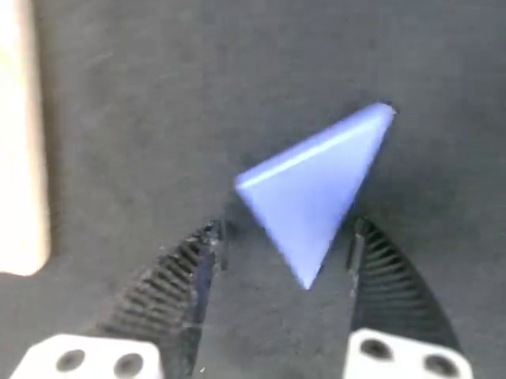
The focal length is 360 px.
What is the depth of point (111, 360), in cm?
7.2
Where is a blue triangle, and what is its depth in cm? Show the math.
Location: (299, 193)
Edges: (269, 158), (353, 200)
Size in the image = √((353 − 269)² + (200 − 158)²) = 94 px
Physical size ≈ 2.9 cm
Depth = focal length × physical size ÷ size in the image = 360 × 2.9 ÷ 94 = 11.1 cm
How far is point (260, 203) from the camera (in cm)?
11.2
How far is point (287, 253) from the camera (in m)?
0.12
